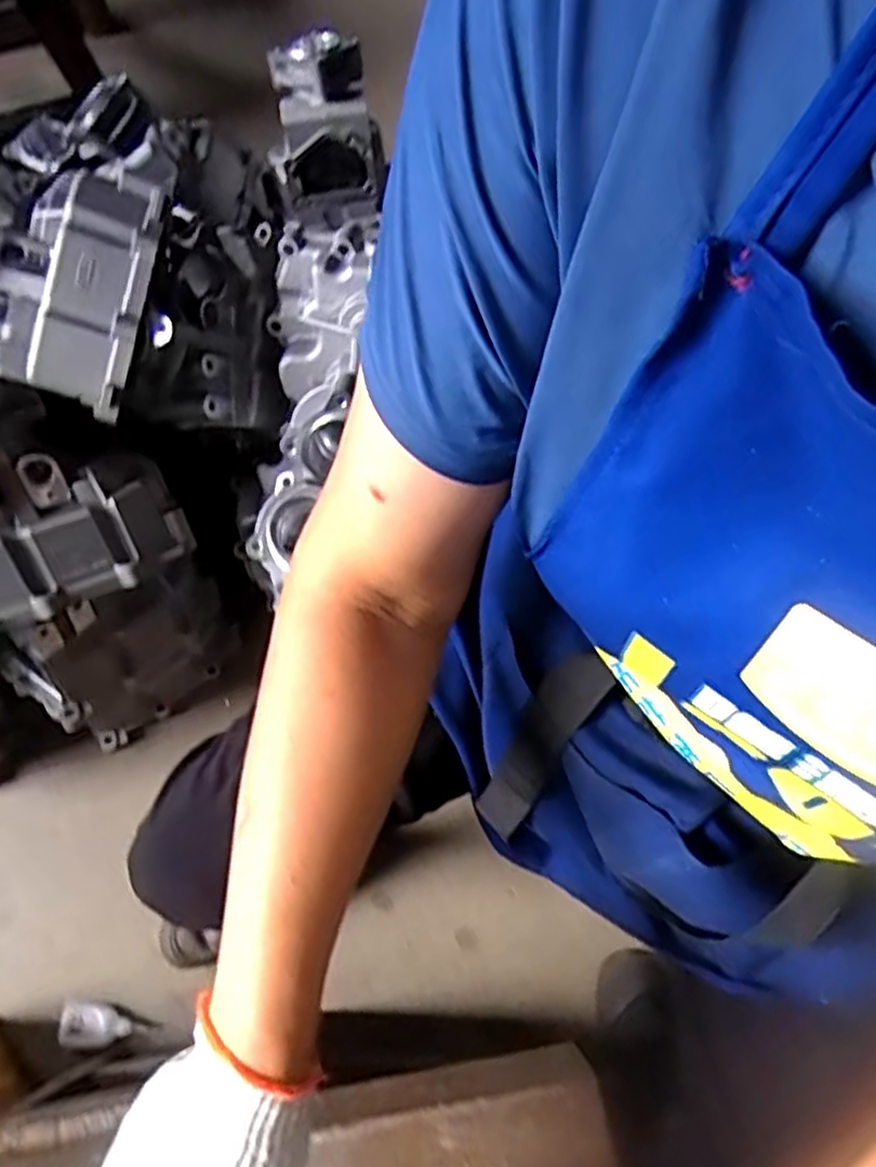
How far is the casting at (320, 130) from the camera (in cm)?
100.1
